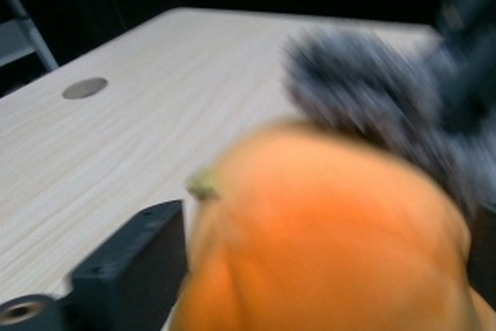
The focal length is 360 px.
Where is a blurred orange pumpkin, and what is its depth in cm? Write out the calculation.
Pixel: (326, 270)
Edge pixels: (190, 259), (467, 259)
Size in pixels = 467 - 190 = 277 px
Physical size ≈ 7.3 cm
Depth = focal length × physical size / size in pixels = 360 × 7.3 / 277 = 9.5 cm
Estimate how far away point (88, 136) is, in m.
0.332
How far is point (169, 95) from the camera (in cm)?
37.4
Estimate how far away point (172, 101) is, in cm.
36.2
